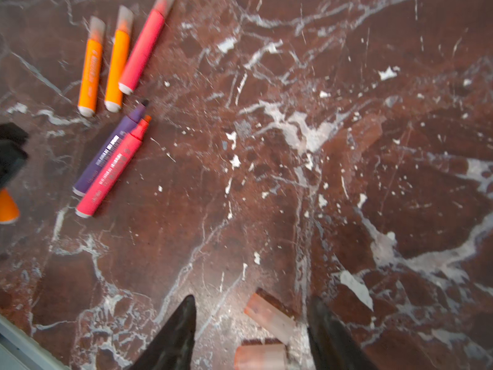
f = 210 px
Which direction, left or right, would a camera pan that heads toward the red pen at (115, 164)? Left
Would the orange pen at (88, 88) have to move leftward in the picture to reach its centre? No
